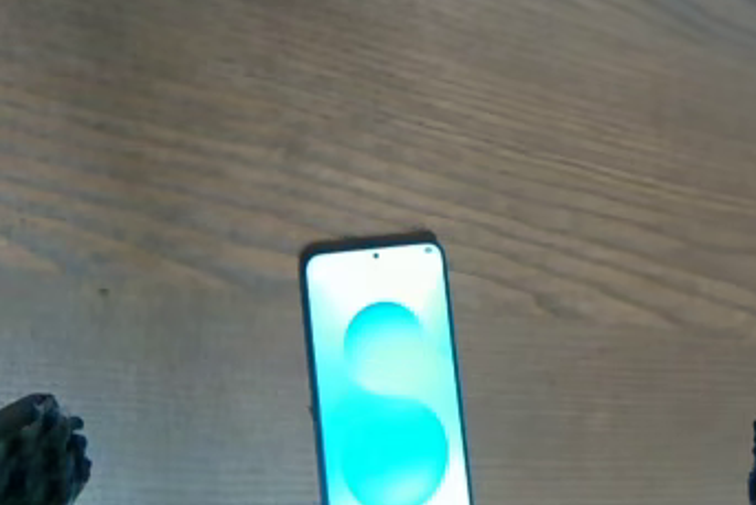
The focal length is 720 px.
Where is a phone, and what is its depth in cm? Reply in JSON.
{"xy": [382, 349], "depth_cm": 35.1}
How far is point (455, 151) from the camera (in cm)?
39.2
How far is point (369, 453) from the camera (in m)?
0.34
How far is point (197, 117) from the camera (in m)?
0.34
